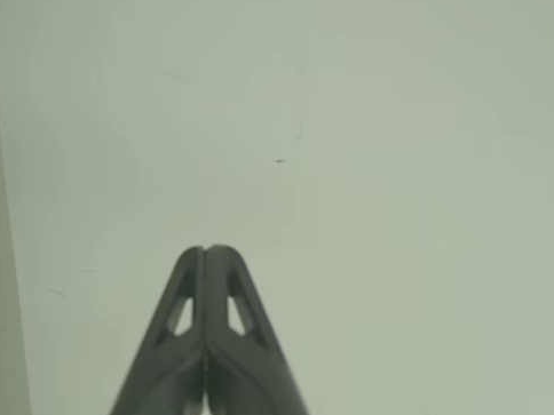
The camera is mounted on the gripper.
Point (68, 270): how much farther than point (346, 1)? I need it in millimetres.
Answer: 114 millimeters
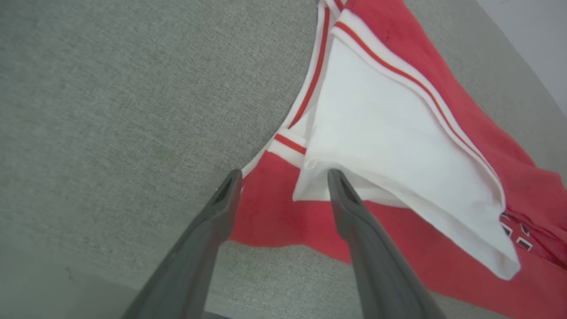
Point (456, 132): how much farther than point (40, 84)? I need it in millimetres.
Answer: 41 millimeters
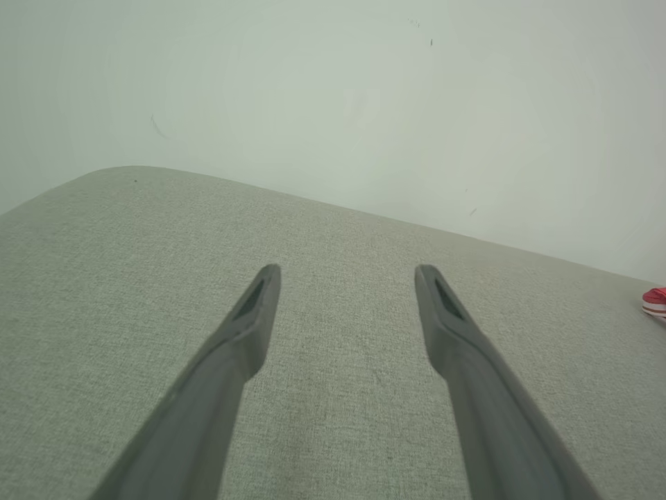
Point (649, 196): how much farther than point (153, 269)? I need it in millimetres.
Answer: 337 millimeters
